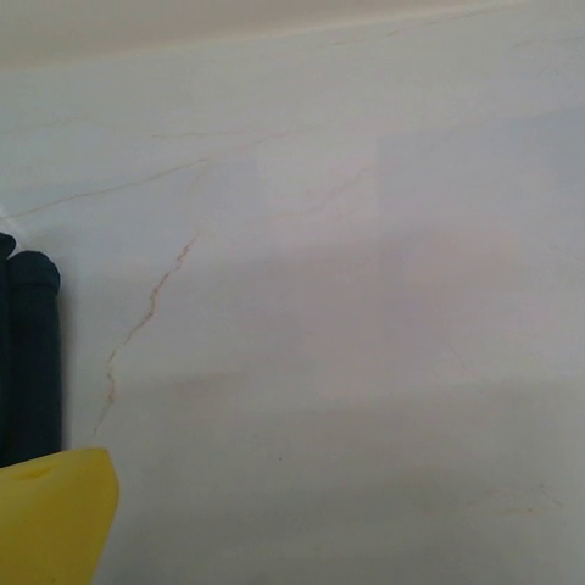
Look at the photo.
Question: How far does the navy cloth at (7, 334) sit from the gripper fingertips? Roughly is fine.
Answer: I estimate 15 cm.

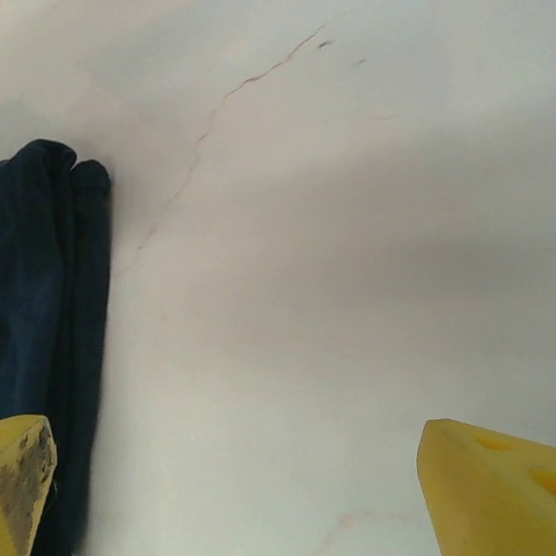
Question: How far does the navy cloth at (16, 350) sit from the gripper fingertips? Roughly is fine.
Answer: I estimate 17 cm.

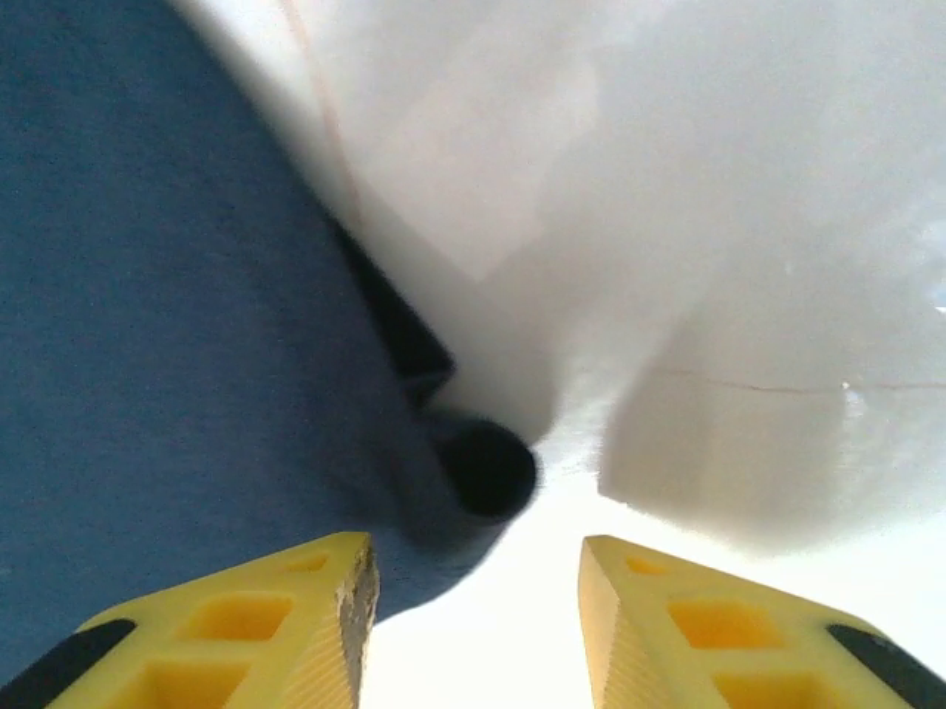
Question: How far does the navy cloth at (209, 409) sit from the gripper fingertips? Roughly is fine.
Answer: I estimate 7 cm.

